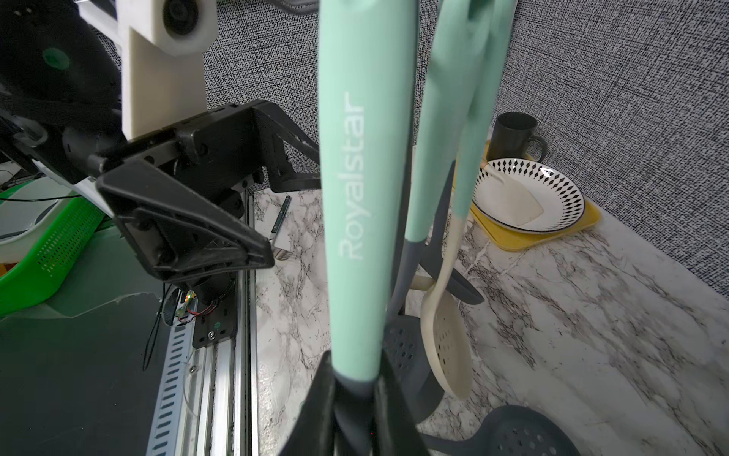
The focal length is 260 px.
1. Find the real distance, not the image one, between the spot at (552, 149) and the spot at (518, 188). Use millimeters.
166 mm
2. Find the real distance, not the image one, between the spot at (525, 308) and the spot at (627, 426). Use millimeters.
154 mm
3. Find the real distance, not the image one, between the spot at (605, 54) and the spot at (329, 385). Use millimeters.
711 mm
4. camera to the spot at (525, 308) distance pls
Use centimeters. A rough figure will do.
41 cm
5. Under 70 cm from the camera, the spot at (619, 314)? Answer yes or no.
Yes
